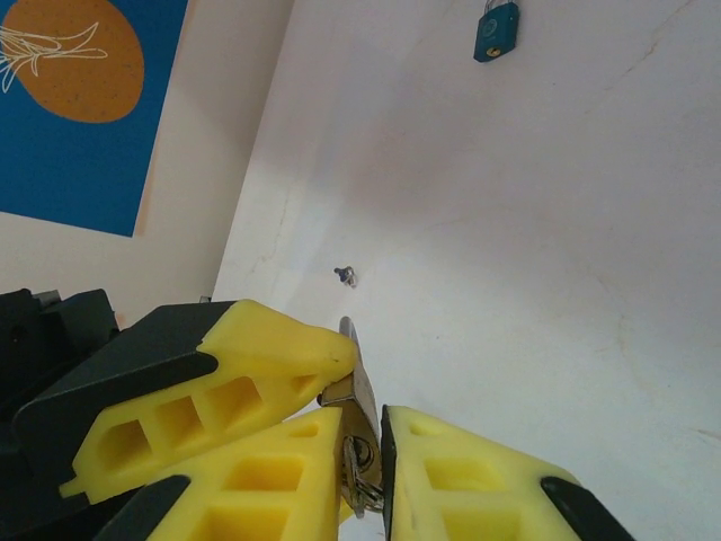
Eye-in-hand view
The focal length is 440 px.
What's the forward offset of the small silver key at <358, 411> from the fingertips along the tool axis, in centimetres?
0.7
